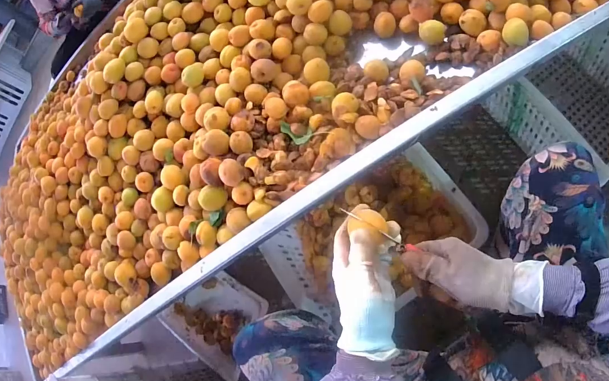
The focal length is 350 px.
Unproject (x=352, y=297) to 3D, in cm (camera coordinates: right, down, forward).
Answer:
(4.6, 10.8, 33.7)

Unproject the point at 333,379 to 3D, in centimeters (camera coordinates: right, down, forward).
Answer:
(2.3, 19.6, 32.0)

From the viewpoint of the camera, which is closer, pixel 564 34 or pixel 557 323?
pixel 557 323

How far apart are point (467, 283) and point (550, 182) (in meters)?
0.169

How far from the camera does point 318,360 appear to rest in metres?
0.413

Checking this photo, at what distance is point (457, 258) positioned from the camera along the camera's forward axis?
30.2 centimetres

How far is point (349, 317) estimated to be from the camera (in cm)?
33.4

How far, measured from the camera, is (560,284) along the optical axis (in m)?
0.253

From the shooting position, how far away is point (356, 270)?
337 mm

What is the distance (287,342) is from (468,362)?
23.0cm

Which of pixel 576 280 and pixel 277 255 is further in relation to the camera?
pixel 277 255

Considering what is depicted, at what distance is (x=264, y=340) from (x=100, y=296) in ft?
1.356

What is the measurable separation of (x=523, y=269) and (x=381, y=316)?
0.501 feet

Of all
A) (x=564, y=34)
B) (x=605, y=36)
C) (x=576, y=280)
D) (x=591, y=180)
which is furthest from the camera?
(x=605, y=36)

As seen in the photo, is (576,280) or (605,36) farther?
(605,36)

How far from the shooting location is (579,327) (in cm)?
29.3

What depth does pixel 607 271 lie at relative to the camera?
0.233m

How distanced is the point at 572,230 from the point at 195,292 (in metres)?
1.028

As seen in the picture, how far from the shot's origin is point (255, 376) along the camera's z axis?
413 millimetres

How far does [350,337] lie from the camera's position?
32.9 cm

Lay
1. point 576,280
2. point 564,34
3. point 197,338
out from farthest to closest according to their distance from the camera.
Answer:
point 197,338
point 564,34
point 576,280

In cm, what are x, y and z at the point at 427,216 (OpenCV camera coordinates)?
(23.4, 4.9, 63.1)

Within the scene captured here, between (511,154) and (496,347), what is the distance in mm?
584
